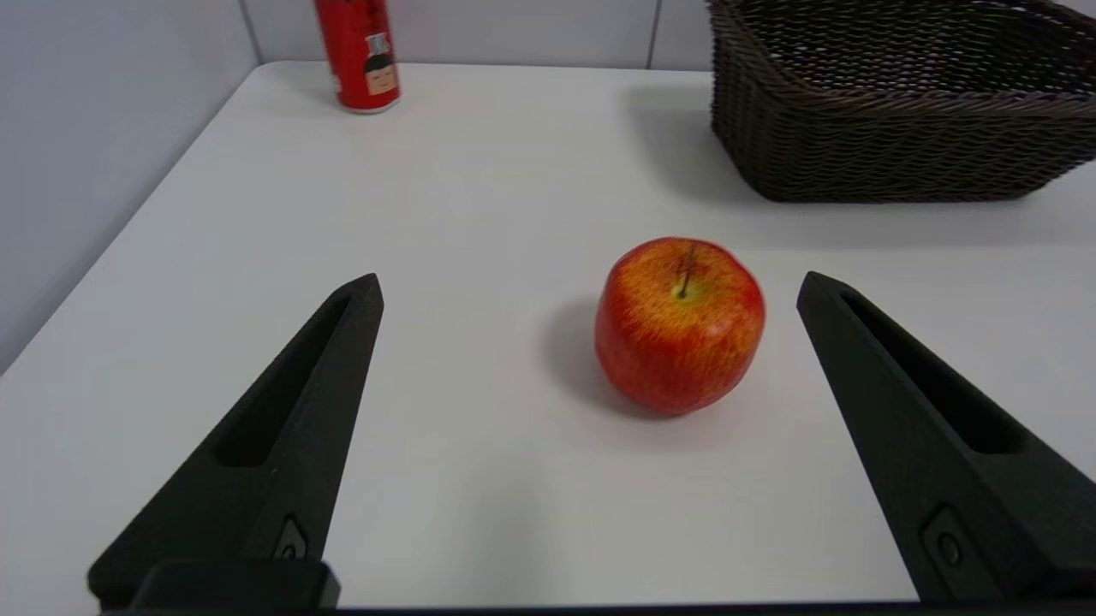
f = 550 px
the apple est. width: 7.1 cm
the apple distance to camera: 23.1 cm
